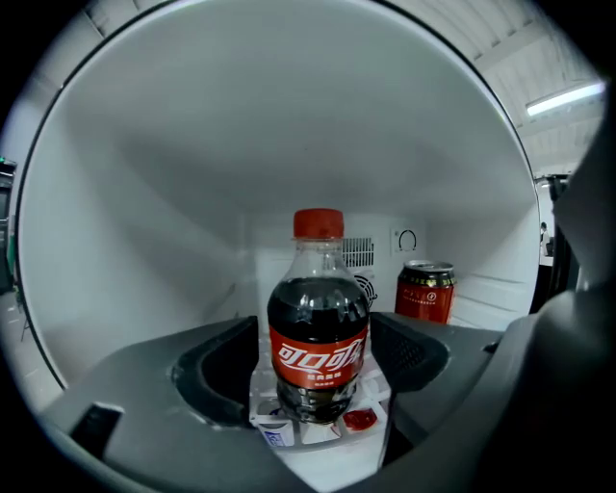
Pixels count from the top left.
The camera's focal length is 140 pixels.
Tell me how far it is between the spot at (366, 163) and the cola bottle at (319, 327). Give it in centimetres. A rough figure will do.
11

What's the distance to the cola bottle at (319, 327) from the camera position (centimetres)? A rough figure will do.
8

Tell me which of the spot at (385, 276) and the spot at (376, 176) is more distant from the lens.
spot at (385, 276)

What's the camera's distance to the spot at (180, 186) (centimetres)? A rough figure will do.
7

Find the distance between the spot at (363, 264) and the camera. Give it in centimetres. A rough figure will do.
23

